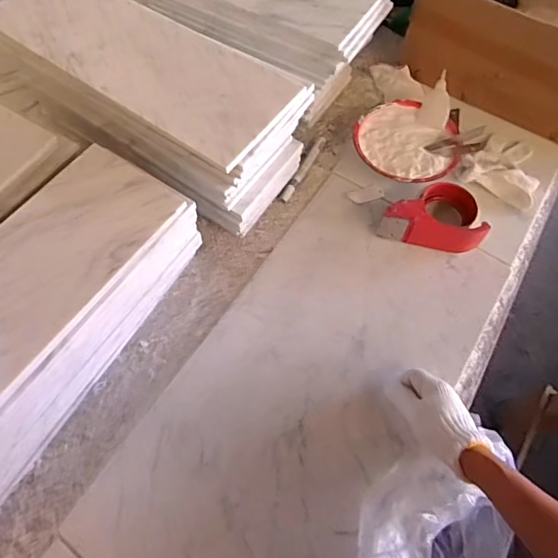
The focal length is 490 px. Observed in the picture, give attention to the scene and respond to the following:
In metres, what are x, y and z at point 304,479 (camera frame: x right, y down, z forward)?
(0.028, 0.229, 0.623)

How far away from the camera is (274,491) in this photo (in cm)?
61.4

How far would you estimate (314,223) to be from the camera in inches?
29.99

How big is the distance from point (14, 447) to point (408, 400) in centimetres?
44.3

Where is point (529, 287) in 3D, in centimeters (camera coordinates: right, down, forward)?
(77.6, 1.2, 158.8)

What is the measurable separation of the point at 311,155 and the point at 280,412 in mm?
414

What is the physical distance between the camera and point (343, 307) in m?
0.703

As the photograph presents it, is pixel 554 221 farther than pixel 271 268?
Yes

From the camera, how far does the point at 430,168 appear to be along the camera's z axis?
2.436 ft

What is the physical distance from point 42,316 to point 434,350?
483mm

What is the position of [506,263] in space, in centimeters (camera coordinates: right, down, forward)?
(32.9, -2.9, 73.3)

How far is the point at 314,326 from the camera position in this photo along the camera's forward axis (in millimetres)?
688

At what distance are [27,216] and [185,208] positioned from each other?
0.181 m

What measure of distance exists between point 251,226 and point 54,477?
16.22 inches

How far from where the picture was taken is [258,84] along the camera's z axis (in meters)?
0.568

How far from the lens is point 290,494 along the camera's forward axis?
2.017 ft

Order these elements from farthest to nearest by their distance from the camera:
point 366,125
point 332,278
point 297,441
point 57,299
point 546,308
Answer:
point 546,308 > point 366,125 > point 332,278 > point 297,441 > point 57,299

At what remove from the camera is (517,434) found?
48.01 inches

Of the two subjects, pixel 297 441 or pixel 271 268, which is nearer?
pixel 297 441

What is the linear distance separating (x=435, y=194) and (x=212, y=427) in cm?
44.2

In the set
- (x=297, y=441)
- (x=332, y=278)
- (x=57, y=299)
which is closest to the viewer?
(x=57, y=299)

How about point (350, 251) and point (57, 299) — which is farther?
point (350, 251)

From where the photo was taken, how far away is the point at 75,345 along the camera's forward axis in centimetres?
52.6
